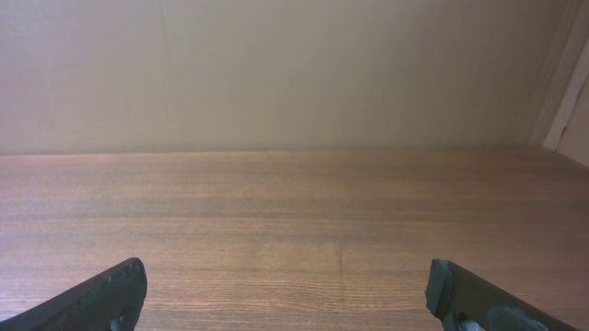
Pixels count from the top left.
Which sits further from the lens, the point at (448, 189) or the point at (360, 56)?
the point at (360, 56)

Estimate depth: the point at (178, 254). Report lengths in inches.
14.1 in

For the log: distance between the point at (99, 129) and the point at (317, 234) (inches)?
20.5 in

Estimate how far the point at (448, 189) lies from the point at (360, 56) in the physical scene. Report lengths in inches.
11.1 in

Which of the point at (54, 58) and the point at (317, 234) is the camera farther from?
the point at (54, 58)

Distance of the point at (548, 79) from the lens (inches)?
22.3 in

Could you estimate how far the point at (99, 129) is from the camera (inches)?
24.4 in

